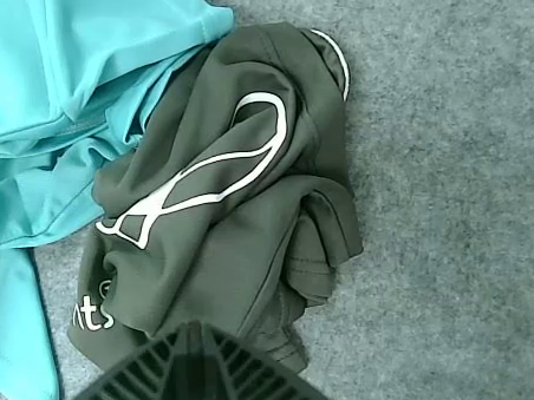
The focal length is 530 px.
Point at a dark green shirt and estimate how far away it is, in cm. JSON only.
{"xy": [235, 211], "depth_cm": 22.5}
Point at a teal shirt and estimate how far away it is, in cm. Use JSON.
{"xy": [36, 117], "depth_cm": 23.6}
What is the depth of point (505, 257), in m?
0.262
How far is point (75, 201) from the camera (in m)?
0.252
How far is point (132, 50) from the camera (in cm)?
23.7
